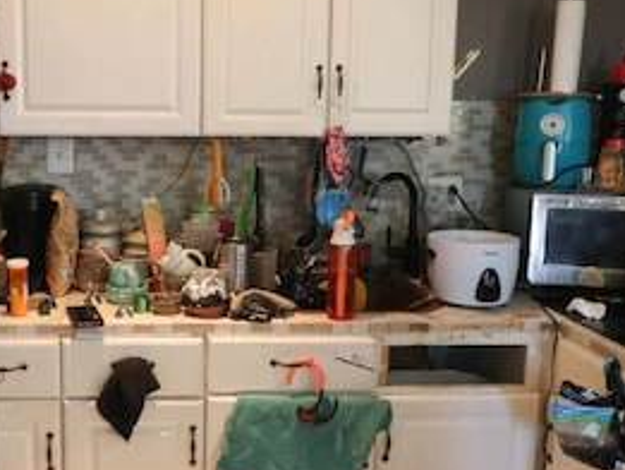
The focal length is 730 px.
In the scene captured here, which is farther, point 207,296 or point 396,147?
point 396,147

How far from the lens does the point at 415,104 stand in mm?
2309

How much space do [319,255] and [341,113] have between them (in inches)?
18.4

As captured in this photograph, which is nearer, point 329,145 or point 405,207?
point 329,145

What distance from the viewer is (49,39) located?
203 cm

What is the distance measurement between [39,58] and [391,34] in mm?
1062

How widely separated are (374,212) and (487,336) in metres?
0.64

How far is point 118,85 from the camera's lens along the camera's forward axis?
210 centimetres

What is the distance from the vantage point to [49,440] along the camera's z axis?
6.43ft

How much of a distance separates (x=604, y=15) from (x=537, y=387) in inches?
52.2

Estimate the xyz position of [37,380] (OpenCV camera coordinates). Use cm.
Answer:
(-76, 40, 193)

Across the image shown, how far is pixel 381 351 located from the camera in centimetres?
215

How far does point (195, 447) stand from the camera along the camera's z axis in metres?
2.06

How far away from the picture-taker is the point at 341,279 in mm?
2123

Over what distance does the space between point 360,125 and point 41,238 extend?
41.6 inches

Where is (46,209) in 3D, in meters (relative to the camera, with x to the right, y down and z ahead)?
(-0.84, -0.08, 2.20)

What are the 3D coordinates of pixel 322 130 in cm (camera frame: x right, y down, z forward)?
(2, -32, 226)

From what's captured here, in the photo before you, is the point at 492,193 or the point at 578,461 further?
the point at 492,193

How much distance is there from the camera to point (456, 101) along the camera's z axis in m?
2.65

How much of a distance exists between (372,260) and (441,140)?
1.59 feet

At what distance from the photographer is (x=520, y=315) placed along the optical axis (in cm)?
224
